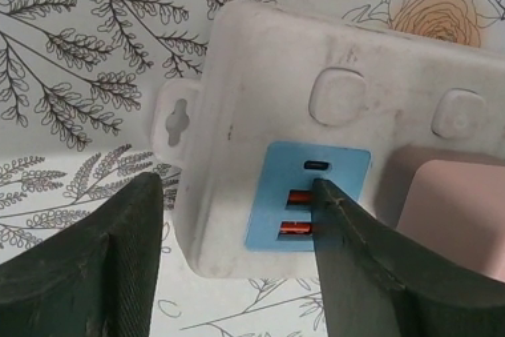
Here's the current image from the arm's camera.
Query: Is the gripper to the left of the long white plastic power strip at pixel x=395, y=60 in the image?
Result: Yes
